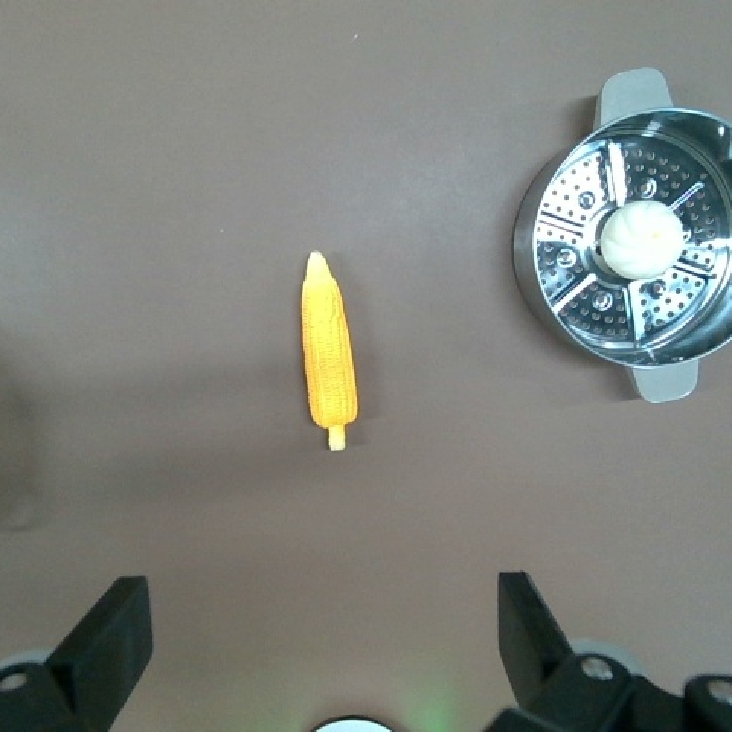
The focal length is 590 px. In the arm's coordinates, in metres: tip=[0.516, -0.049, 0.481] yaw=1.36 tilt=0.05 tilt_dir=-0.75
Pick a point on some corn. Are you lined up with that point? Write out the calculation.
Corn: at (330, 360)
Going straight down, the gripper lands at: (362, 353)
Gap right in the picture ≈ -0.031 m
Gap up in the picture ≈ -0.002 m
Picture right, in the arm's axes = (cos(yaw), sin(yaw)) = (cos(1.36), sin(1.36)) = (0.209, 0.978)
Picture up, in the arm's axes = (-sin(yaw), cos(yaw)) = (-0.978, 0.209)
Move = gap right × picture right + gap up × picture up = -0.031 × (0.209, 0.978) + (-0.002) × (-0.978, 0.209) = (-0.005, -0.031) m
New position = tip + move = (0.516, -0.049) + (-0.005, -0.031) = (0.511, -0.080) m
Length of the move = √((-0.005)² + (-0.031)²) = 0.031 m
Lined up (within 0.02 m)? 0.031 ≥ 0.02, so no
